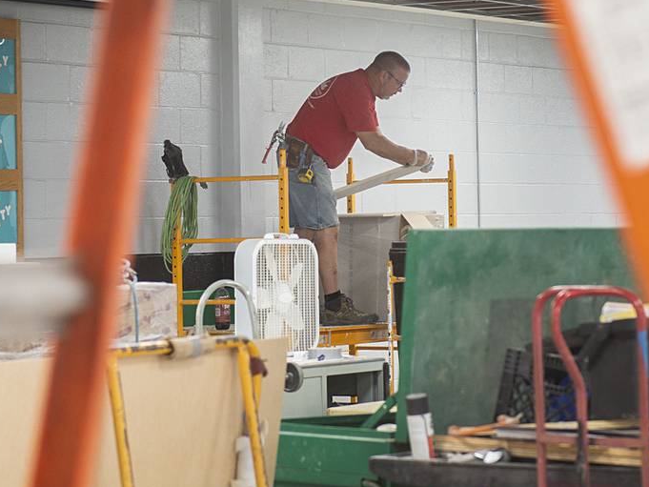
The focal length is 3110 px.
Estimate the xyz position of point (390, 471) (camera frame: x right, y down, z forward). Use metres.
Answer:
(0.15, 0.52, 7.08)

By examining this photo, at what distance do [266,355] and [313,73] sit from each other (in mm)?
15280

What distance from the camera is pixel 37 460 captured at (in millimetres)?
2152

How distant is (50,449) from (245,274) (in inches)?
531

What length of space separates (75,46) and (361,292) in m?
2.54

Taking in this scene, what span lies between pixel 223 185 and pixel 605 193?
6857 millimetres

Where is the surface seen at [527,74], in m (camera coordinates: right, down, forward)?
(1.81, -1.50, 27.68)

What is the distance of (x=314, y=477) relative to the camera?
8.26 m

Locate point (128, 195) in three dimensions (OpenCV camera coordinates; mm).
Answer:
(-138, -33, 2183)

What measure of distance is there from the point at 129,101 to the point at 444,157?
77.1 feet

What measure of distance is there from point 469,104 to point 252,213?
4371 mm

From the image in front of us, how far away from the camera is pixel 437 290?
25.9 ft

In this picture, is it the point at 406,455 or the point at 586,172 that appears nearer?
the point at 406,455

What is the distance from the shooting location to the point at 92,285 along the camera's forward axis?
2132mm

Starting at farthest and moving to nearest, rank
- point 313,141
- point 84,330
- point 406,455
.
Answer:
1. point 313,141
2. point 406,455
3. point 84,330

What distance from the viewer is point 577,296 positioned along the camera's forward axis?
309 inches

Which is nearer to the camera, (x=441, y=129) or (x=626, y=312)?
(x=626, y=312)

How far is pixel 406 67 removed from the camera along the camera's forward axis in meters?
20.1

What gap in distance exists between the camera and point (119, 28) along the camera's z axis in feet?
7.22

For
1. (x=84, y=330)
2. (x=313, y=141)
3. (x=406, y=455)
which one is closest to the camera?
(x=84, y=330)

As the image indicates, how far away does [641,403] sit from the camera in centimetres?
638

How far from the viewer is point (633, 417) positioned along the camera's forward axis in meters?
6.96

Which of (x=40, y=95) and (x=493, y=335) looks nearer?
(x=493, y=335)
